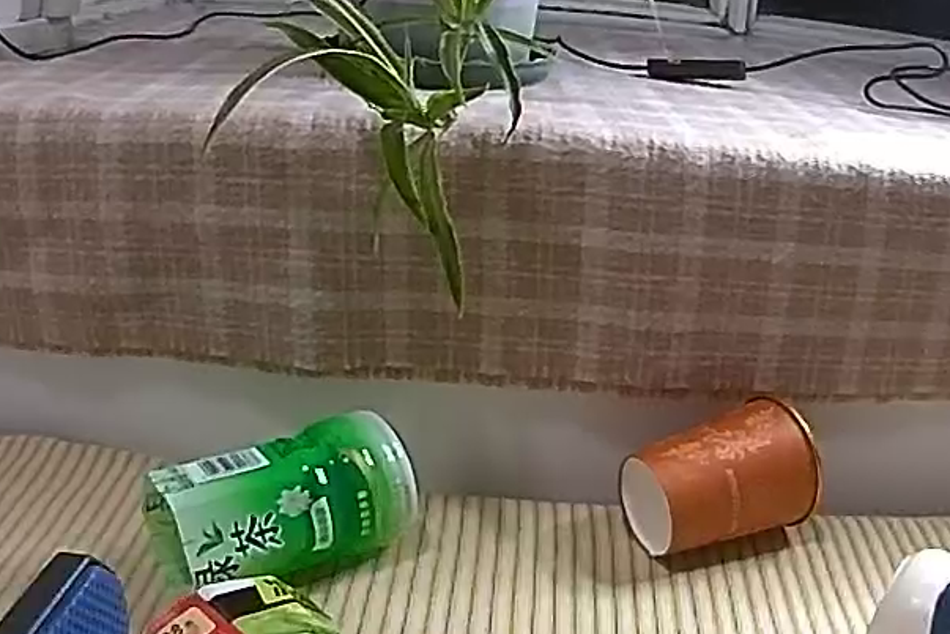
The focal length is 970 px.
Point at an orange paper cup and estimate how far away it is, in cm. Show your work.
Pixel: (741, 475)
Endpoints: (623, 501), (817, 449)
Span in pixels = sqrt((817 - 623)**2 + (501 - 449)**2) = 201 px
True span ~ 9.9 cm
Depth = focal length * true span / span in pixels = 970 * 9.9 / 201 = 47.8 cm
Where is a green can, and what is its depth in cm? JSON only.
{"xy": [312, 503], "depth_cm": 40.9}
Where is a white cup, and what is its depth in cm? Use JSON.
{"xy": [898, 631], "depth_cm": 34.3}
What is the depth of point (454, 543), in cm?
46.4
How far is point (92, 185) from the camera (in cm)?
45.5
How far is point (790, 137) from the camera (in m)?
0.495
